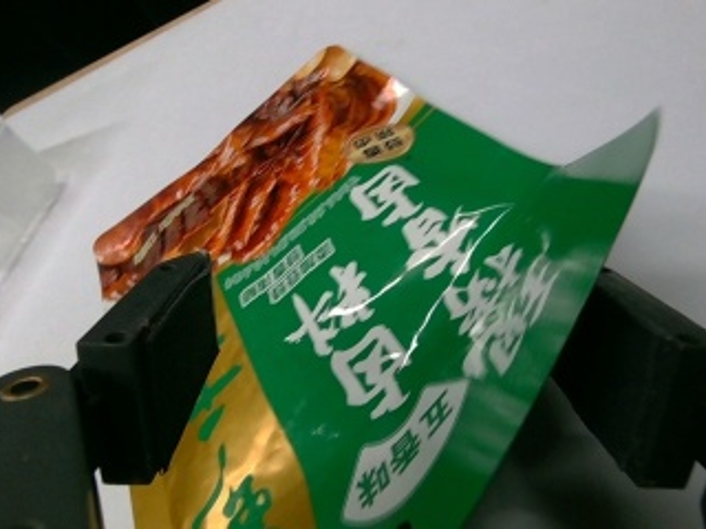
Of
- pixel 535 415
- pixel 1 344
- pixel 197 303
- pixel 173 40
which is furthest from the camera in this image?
pixel 173 40

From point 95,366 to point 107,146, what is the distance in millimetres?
320

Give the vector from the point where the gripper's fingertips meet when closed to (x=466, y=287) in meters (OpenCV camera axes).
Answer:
(0.027, 0.000, 0.018)

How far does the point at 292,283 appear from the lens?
0.15m

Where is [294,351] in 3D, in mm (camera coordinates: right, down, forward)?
(-18, 26, 142)

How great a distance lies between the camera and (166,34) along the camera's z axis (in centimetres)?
41.4

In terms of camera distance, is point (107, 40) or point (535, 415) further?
point (107, 40)

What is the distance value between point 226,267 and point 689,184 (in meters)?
0.14

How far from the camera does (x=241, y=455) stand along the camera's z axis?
0.14 m

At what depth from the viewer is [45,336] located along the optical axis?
23.7 cm

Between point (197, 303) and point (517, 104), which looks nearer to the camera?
point (197, 303)

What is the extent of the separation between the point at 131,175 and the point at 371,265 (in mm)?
212

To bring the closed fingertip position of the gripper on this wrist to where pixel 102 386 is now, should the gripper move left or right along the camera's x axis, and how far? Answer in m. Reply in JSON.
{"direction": "left", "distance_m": 0.040}

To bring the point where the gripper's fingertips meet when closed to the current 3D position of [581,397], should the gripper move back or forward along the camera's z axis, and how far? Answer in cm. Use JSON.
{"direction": "back", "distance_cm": 2.6}

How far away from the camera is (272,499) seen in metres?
0.12

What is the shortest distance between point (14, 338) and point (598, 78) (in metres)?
0.30

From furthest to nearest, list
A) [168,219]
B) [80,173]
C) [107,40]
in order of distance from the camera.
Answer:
1. [107,40]
2. [80,173]
3. [168,219]

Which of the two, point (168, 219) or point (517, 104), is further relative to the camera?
point (168, 219)

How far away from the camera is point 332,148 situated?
7.37 inches

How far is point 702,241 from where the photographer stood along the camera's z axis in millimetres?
119

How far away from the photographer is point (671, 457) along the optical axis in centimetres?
7.0

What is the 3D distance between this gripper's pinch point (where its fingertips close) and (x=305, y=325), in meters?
0.04

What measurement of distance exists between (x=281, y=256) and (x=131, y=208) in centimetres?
14.8

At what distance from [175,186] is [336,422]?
0.16m

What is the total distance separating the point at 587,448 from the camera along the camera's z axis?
10.6cm

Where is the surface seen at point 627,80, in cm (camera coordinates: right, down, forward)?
(8.7, -5.9, 15.6)

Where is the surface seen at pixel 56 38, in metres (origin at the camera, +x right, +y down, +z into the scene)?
(-0.850, -0.648, 1.326)
